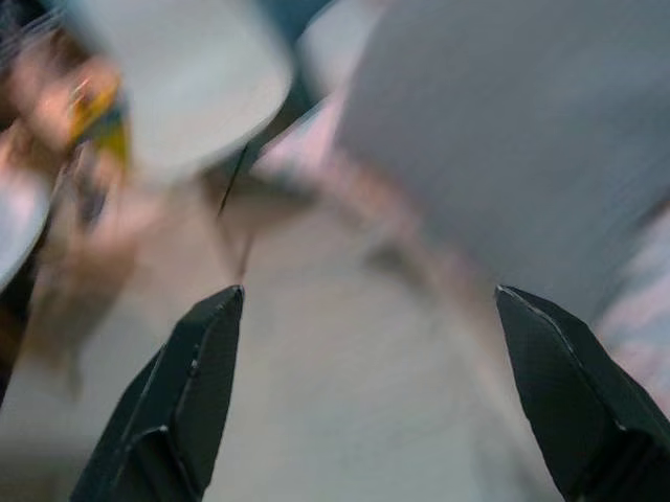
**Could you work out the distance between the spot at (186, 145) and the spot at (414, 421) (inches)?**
29.1 in.

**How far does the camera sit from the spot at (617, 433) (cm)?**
6.6 cm.

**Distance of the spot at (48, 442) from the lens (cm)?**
88.6 cm.

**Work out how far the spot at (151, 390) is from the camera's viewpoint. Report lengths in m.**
0.071 m.

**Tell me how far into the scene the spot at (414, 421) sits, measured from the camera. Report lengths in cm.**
77.0 cm.

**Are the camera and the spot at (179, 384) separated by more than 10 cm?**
No.

